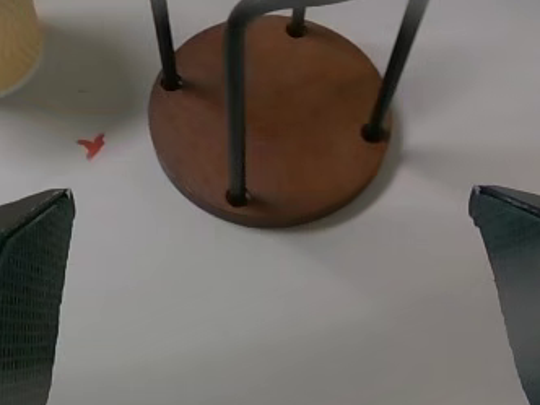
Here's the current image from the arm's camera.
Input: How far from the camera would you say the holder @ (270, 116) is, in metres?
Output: Approximately 0.275 metres
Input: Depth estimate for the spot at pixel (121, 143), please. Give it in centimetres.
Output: Approximately 27.2 centimetres
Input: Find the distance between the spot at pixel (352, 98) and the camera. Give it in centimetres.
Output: Approximately 28.2 centimetres
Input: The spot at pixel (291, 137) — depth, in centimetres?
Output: Approximately 27.1 centimetres
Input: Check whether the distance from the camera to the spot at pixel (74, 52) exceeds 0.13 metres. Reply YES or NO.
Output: YES
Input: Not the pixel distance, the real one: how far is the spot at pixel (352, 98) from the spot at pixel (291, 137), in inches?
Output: Approximately 1.3 inches
